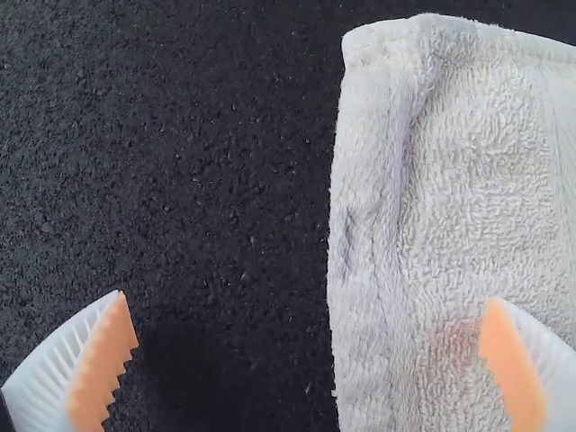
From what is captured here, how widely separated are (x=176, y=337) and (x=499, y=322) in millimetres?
77

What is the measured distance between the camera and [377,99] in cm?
12.6

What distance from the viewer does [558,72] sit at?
0.133 m

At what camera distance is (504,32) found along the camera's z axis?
0.133 meters

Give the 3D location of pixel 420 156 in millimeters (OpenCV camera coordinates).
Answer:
(28, -18, 124)

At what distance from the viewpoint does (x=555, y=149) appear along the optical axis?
126 mm

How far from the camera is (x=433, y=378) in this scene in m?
0.112

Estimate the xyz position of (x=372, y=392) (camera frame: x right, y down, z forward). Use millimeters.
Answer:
(15, 40, 111)

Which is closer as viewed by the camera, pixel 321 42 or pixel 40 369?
pixel 40 369

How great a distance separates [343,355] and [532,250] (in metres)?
0.056

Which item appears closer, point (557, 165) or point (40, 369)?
point (40, 369)

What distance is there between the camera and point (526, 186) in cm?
12.3

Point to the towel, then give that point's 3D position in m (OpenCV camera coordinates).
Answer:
(486, 180), at (0.046, -0.012, 0.123)

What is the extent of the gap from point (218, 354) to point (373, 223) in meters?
0.049

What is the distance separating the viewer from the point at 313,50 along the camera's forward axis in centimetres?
13.3

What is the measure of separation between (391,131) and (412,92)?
0.013 m

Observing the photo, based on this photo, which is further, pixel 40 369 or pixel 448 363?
pixel 448 363

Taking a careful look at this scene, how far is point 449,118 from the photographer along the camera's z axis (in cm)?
12.6
